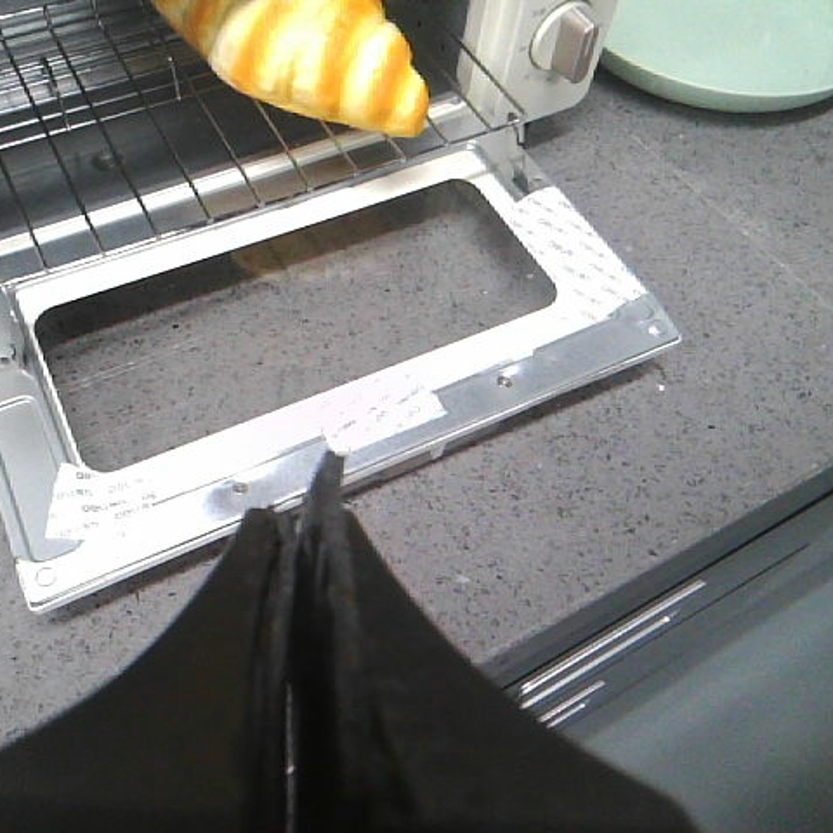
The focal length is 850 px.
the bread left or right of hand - Right
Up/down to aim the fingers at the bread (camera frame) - Up
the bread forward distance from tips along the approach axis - 275mm
